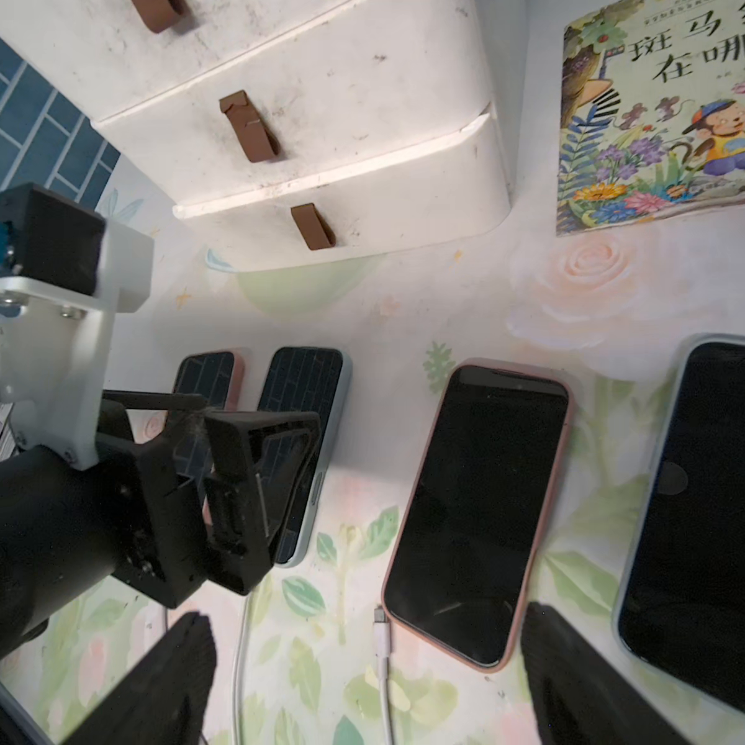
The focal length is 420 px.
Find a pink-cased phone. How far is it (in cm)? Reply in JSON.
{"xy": [477, 510], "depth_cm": 23.7}
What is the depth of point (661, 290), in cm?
23.9
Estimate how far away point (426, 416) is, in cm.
27.9
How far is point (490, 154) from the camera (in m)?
0.254
